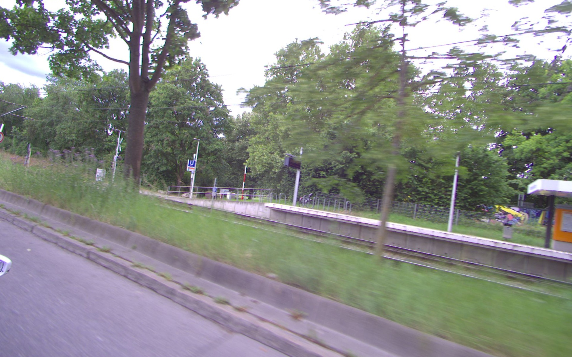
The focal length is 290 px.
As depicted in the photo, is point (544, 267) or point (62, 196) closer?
point (62, 196)

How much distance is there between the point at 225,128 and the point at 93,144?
16663 millimetres

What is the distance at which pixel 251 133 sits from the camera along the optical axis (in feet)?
154

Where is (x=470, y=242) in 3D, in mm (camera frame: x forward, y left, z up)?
(12962, -8062, -2387)

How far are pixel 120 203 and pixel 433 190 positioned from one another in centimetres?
1916

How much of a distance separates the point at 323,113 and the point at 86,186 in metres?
5.86

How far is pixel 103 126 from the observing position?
3608cm

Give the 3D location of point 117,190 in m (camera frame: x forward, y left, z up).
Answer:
(6.41, 3.71, -0.09)

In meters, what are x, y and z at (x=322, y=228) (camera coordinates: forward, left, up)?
(17.29, -2.07, -2.41)

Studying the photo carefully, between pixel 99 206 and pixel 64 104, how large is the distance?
45.8 metres

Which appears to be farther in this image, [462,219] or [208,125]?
[208,125]

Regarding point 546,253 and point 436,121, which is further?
point 546,253

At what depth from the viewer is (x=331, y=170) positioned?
23.0 meters

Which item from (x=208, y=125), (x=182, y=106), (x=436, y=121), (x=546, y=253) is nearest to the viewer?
(x=436, y=121)

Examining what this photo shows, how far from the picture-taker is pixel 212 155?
38625 mm

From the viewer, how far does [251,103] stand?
4.74 metres

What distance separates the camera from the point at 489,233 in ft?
51.8

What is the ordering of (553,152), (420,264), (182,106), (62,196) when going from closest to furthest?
(62,196) → (420,264) → (553,152) → (182,106)

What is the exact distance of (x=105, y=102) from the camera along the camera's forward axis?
3798cm

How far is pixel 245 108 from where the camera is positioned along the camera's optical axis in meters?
4.73

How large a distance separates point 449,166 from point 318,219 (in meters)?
11.9

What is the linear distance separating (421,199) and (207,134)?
2346 cm

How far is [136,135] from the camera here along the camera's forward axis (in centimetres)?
924
